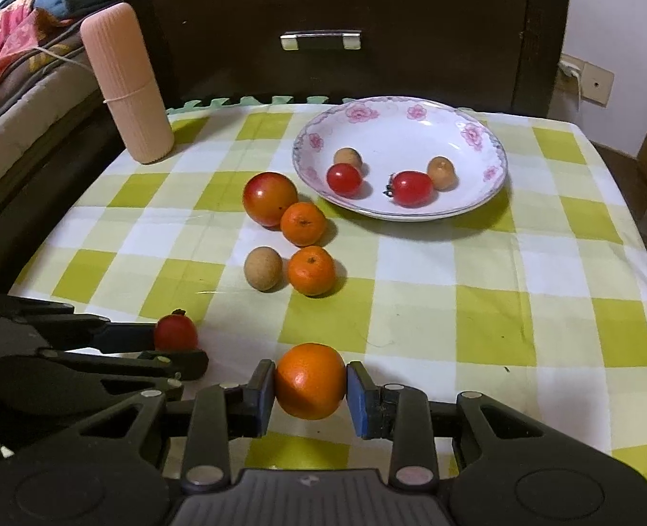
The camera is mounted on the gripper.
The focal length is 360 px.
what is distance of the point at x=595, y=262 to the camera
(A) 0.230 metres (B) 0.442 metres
(A)
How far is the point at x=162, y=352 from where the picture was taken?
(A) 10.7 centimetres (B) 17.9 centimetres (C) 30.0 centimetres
(B)
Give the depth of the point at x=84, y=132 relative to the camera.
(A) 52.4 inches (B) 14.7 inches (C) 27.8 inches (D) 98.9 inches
(B)
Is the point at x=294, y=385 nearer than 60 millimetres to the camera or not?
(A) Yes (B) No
(B)
